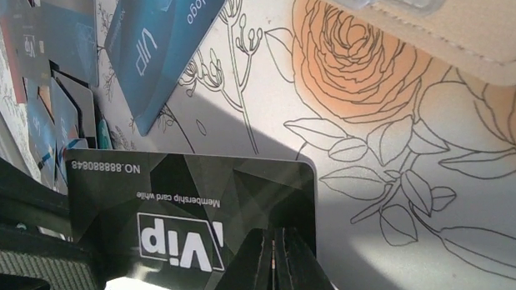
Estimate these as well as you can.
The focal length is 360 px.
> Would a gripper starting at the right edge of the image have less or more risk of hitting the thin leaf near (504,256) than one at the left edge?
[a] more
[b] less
[a] more
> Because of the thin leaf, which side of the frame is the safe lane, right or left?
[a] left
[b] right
[a] left
